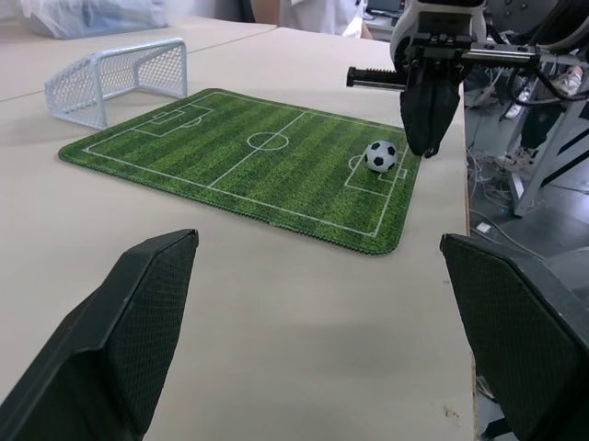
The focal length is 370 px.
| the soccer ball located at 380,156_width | 2 cm |
